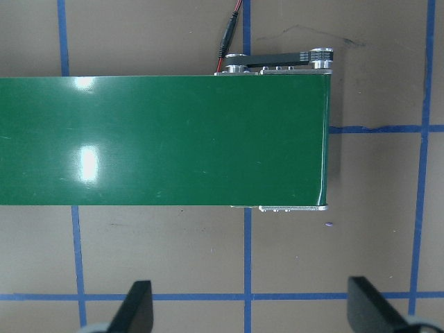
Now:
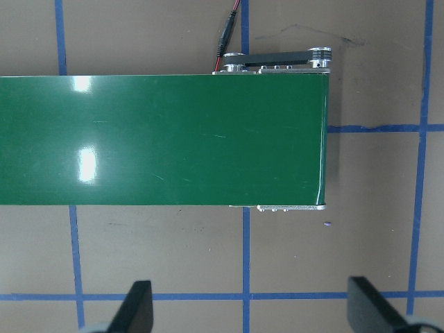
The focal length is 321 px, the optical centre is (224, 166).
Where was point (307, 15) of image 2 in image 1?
[309, 16]
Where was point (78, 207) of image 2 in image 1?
[80, 207]
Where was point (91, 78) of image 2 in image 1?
[91, 79]
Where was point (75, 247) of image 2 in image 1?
[77, 247]
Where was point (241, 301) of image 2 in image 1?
[242, 301]
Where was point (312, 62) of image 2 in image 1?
[314, 62]
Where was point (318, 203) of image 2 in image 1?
[319, 204]
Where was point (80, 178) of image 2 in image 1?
[80, 178]
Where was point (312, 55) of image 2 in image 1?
[314, 55]
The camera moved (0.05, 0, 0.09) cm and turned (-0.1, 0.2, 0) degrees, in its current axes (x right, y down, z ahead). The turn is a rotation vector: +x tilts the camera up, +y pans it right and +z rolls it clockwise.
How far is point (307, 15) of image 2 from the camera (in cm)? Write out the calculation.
In image 1: (309, 16)
Lens distortion: small
Without the rotation = (309, 16) rotated by (0.1, -0.2, 0) degrees = (308, 15)
Shift in x = 308 - 307 = 1 px, too small to triangulate
Depth by eye ≈ 41.1 cm
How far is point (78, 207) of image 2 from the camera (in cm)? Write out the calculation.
In image 1: (80, 207)
Lens distortion: small
Without the rotation = (80, 207) rotated by (0.1, -0.2, 0) degrees = (79, 206)
Shift in x = 79 - 78 = 1 px, too small to triangulate
Depth by eye ≈ 45.2 cm
